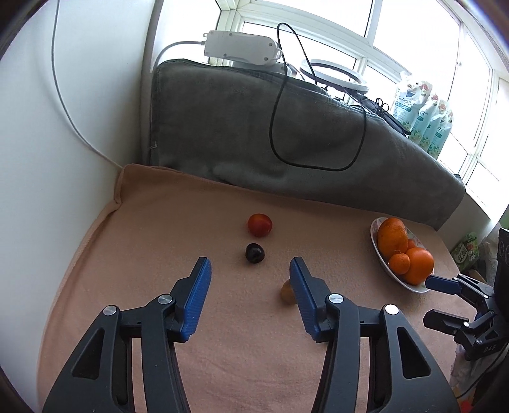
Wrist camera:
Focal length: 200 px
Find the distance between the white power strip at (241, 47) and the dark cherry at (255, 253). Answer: About 294 mm apart.
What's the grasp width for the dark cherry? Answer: My estimate is 23 mm.
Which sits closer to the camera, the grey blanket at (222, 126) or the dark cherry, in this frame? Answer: It's the dark cherry.
